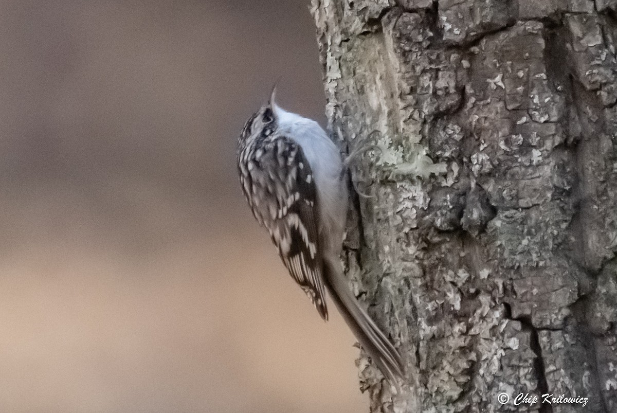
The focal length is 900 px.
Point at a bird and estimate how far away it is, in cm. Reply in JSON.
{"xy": [308, 216], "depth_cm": 33.2}
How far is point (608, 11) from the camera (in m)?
0.254
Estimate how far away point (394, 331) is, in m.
0.288
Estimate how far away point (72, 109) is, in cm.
40.9
